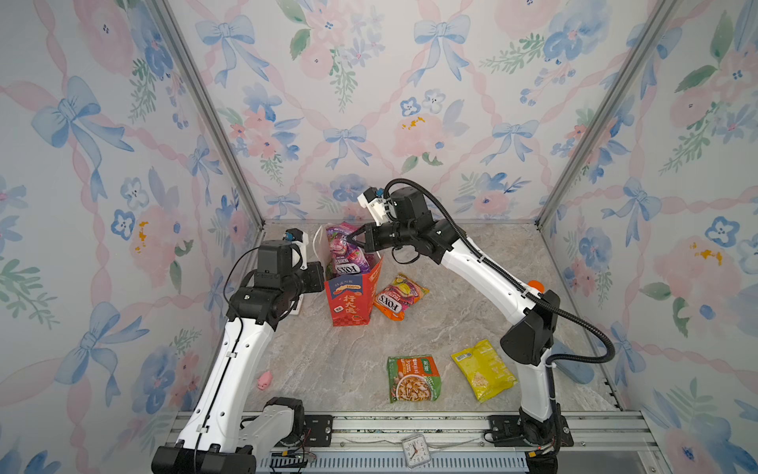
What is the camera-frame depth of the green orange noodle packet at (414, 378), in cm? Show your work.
Edges: (389, 379), (439, 377)
Actual size ≈ 14.5 cm
Size in pixels = √((439 - 389)² + (379 - 377)²) = 50 px
Focal length ≈ 290 px
Depth = focal length × actual size / size in pixels = 290 × 14.5 / 50 = 84.1 cm
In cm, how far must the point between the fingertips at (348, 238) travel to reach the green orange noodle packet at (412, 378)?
43.5
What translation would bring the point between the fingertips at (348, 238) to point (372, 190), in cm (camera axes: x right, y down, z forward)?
6.3, -10.9, -5.9
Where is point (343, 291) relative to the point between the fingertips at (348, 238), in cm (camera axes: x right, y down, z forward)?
-1.8, 14.0, 5.1
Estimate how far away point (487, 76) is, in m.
0.849
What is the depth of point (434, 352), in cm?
88.9
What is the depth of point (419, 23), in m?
0.756
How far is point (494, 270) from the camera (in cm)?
53.6
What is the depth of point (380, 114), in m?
0.936
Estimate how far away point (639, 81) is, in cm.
79.7
